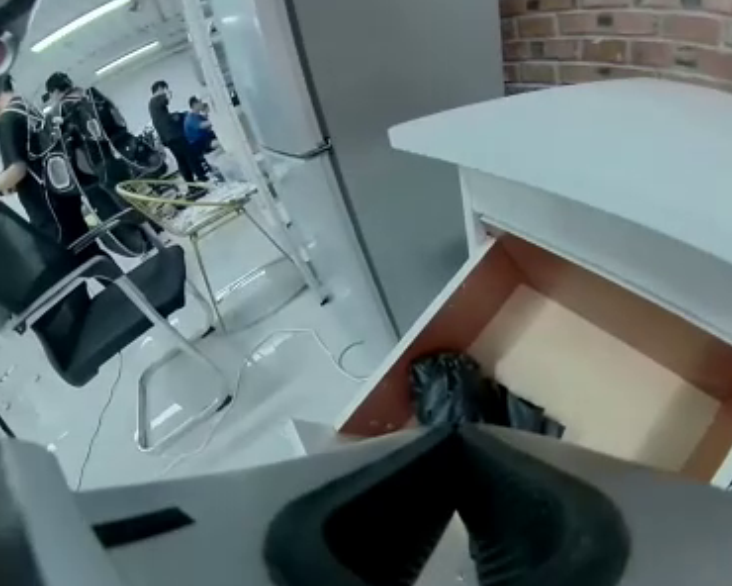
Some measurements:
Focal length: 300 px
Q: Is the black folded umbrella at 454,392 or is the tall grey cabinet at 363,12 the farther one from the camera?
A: The tall grey cabinet.
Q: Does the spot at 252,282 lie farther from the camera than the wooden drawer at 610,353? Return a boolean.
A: true
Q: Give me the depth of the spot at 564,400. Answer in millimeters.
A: About 246 mm from the camera.
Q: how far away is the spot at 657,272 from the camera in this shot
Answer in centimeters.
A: Estimated at 11.9 cm.
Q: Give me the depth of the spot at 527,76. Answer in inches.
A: The depth is 22.6 in.
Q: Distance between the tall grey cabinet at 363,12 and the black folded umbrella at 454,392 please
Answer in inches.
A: Roughly 23.3 in.
